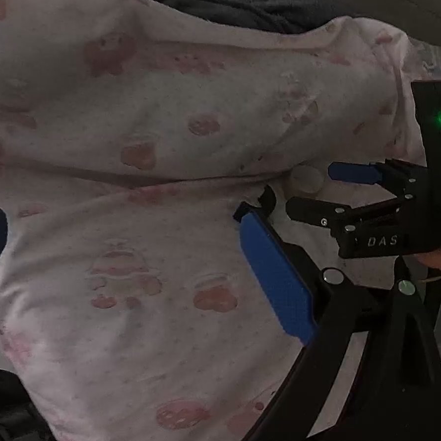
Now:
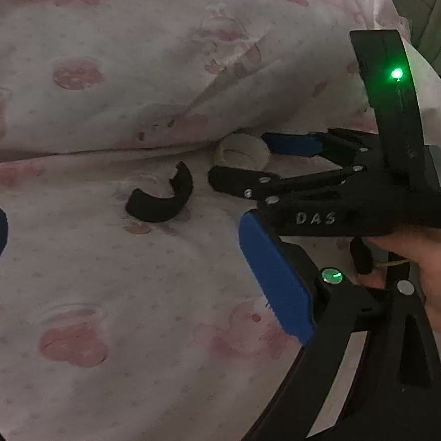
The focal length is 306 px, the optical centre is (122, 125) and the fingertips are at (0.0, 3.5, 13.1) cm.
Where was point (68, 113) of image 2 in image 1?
[197, 152]
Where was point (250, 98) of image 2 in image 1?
[311, 139]
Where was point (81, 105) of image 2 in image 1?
[206, 146]
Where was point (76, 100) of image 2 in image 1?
[203, 143]
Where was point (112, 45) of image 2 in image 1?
[224, 104]
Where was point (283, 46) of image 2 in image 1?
[332, 100]
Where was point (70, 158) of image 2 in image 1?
[195, 183]
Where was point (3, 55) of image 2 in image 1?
[151, 109]
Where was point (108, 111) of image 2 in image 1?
[222, 150]
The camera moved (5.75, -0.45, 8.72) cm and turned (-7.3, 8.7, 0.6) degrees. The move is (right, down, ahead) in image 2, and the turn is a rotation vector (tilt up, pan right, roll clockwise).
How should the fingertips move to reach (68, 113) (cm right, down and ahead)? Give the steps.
In image 1: (197, 152)
Lens distortion: small
Without the rotation = (197, 152) rotated by (7.3, -8.7, -0.6) degrees = (149, 112)
Parallax in x = 149 − 68 = 81 px
Pixels from centre = 149 − 122 = 27 px
Depth = (focal length × move right − pixels from centre × move ahead) ÷ parallax = (306 × 5.75 − 27 × 8.72) ÷ 81 = (1759.5 − 235.44) ÷ 81 = 1524.06 ÷ 81 = 18.8 cm
Right of the camera = (x − centre x) × depth ÷ focal length = (68 − 122) × 18.8 ÷ 306 = -3.3 cm
Down from the camera = (y − centre y) × depth ÷ focal length = (113 − 125) × 18.8 ÷ 306 = -0.7 cm
From the fingertips = (right, down, depth) − fingertips = (-3.3, -0.7, 18.8) − (0.0, 3.5, 13.1) = (-3.3, -4.2, 5.7) cm
Would the fingertips close on that exact spot? no
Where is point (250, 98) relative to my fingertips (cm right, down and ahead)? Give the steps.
In image 1: (311, 139)
Lens distortion: too large to triangulate
Depth ≈ 20.8 cm
Right of the camera ≈ 9.4 cm
Down from the camera ≈ -2.0 cm
From the fingertips = (right, down, depth) − fingertips = (9.4, -2.0, 20.8) − (0.0, 3.5, 13.1) = (9.4, -5.5, 7.7) cm
Would the fingertips close on that exact spot? no
